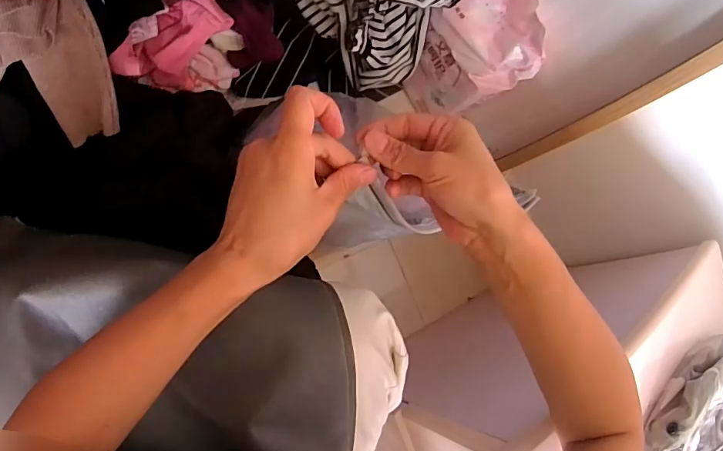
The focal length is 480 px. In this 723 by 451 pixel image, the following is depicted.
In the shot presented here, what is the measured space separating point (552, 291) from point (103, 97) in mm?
461

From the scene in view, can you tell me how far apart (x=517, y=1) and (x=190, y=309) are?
1.720 ft

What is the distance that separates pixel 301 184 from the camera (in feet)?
0.89

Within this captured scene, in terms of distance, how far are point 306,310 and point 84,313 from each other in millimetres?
188

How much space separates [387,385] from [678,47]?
432mm

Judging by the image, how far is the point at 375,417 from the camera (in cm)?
38.2

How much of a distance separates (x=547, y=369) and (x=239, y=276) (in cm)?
22.4

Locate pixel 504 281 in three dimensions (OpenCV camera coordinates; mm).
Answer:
(98, 39, 313)

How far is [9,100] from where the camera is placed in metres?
0.40

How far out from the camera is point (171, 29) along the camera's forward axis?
49.5 cm

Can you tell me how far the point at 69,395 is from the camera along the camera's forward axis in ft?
0.75

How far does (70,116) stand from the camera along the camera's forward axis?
44.2 cm

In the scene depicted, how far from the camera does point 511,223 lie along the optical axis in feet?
0.98

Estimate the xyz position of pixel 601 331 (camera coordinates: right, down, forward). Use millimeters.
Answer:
(174, 77, 303)

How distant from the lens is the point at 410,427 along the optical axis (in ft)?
1.71

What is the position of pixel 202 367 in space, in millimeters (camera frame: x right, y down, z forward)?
(-118, 113, 344)

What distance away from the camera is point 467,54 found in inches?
23.00
